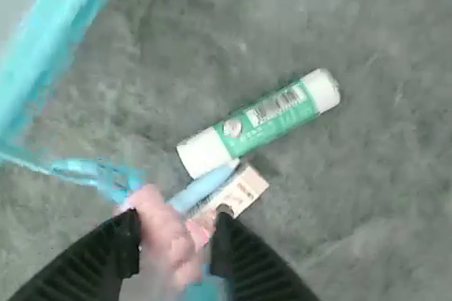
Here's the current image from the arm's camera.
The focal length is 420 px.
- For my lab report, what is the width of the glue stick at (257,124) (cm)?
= 2
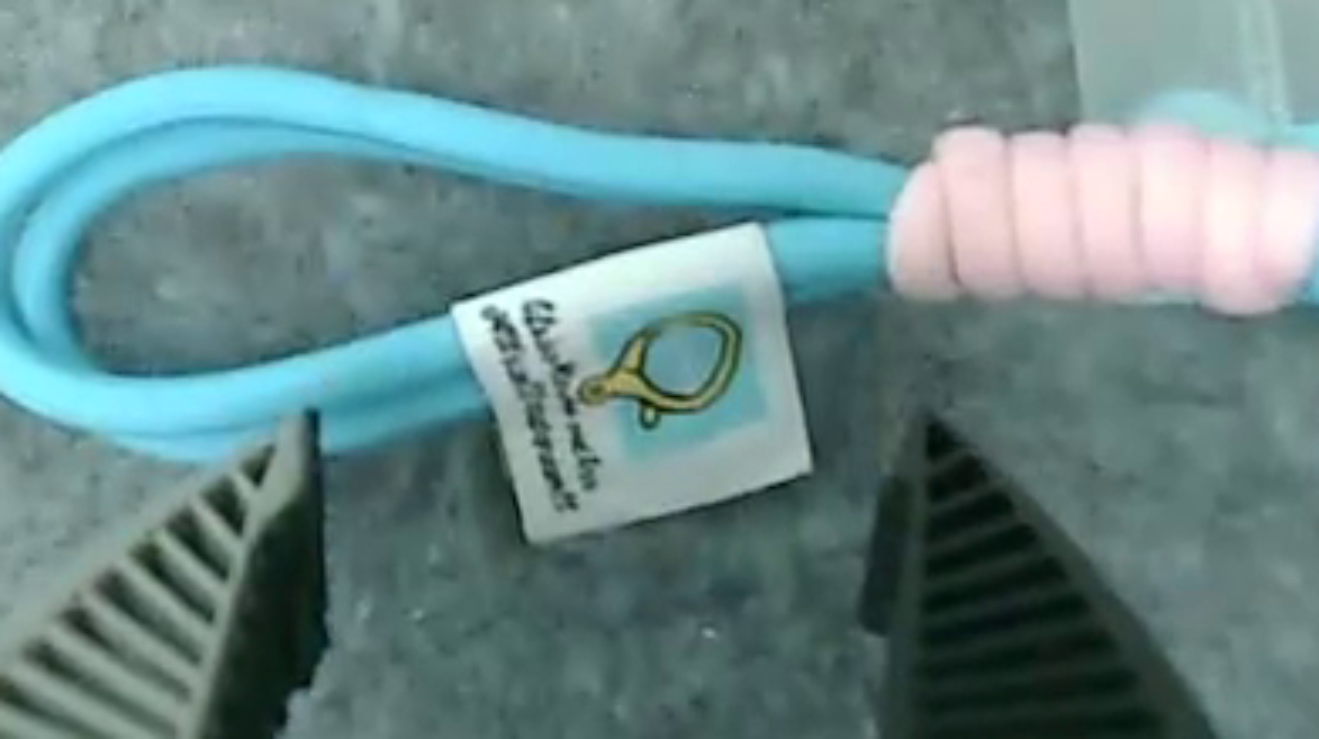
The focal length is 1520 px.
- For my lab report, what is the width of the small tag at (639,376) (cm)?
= 3
